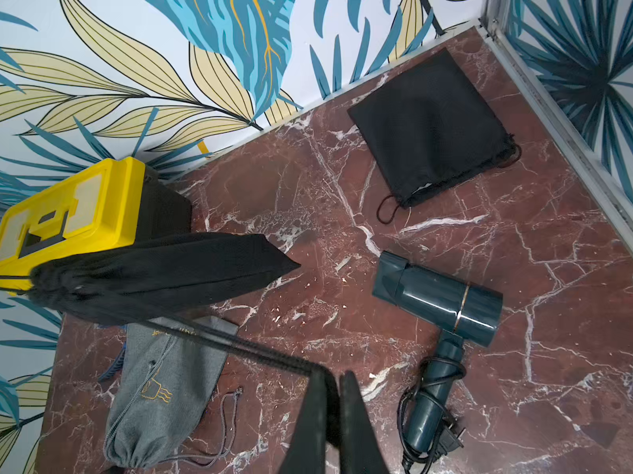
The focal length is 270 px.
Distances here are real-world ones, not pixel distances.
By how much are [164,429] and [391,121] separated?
0.603 meters

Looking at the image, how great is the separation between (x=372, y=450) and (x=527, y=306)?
0.383 m

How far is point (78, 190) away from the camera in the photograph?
0.514 metres

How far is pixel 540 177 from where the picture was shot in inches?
14.66

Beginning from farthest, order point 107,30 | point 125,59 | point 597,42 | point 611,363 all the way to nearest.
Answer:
1. point 125,59
2. point 107,30
3. point 597,42
4. point 611,363

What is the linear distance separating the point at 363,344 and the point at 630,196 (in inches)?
17.12

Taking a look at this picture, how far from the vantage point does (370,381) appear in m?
0.388

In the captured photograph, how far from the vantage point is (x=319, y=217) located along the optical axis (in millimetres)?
504

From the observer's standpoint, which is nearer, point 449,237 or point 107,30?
point 449,237

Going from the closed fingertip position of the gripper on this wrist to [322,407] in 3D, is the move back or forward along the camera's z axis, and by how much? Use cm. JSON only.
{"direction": "back", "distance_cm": 1.9}

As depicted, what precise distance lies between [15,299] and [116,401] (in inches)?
19.77

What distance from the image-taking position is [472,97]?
43.0cm

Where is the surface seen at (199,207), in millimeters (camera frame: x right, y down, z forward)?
(-271, -65, 641)

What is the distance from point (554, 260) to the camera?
337mm

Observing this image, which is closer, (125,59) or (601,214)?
(601,214)

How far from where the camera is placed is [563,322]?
31.6 centimetres

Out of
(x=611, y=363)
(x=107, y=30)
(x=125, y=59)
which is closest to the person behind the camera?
(x=611, y=363)

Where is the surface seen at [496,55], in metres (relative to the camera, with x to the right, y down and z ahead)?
(0.326, -0.306, 0.458)

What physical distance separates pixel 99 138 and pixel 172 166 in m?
0.147

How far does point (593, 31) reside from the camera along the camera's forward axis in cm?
32.6

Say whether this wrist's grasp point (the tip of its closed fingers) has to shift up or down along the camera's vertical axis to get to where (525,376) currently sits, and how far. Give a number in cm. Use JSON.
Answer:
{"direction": "down", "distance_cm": 11.2}

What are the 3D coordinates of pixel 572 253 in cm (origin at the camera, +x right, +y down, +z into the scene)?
(33.7, 2.1, 33.1)

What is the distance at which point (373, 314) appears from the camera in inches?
16.27

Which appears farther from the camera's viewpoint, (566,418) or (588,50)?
(588,50)

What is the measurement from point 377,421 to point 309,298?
0.195 m

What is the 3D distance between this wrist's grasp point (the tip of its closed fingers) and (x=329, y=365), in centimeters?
35.0

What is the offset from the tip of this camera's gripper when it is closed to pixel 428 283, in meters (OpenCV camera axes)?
(0.138, 0.006, 0.239)
